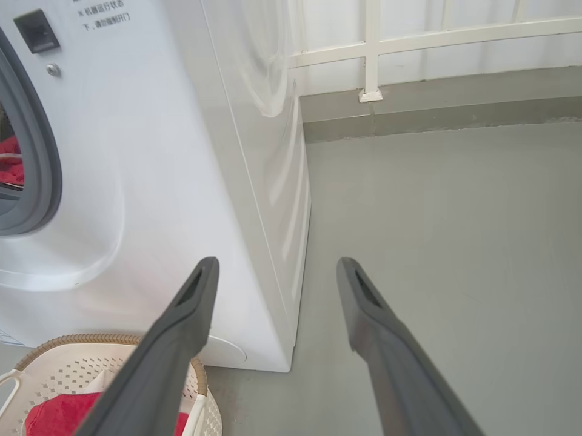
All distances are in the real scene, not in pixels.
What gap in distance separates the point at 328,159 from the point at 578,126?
27.10 inches

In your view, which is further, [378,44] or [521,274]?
[378,44]

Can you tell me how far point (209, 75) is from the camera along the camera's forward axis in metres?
0.196

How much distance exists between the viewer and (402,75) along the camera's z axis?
44.61 inches

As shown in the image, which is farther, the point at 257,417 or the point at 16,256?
the point at 257,417

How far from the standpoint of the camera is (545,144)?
0.819 metres

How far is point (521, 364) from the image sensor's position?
406 millimetres

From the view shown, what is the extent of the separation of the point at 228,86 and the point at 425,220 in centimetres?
56.3

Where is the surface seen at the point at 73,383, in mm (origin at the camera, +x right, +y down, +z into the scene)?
(-334, 253, 402)

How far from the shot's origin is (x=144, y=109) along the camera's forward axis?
18.2 cm

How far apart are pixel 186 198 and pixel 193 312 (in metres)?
0.161

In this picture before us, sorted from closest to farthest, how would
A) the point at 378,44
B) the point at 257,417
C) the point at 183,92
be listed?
the point at 183,92, the point at 257,417, the point at 378,44

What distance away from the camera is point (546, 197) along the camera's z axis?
65.9cm

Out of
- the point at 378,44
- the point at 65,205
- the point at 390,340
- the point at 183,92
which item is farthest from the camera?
the point at 378,44

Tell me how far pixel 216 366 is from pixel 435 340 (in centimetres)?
34.7

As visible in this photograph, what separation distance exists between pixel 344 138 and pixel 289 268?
689mm

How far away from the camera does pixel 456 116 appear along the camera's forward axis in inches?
36.88

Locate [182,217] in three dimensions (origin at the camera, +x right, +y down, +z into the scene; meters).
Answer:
(-0.088, -0.001, 0.236)

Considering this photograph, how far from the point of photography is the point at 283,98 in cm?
44.5

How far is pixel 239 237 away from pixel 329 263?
1.259ft

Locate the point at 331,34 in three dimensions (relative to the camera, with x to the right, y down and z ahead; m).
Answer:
(0.130, -0.588, 1.004)

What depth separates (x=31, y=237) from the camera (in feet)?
1.010
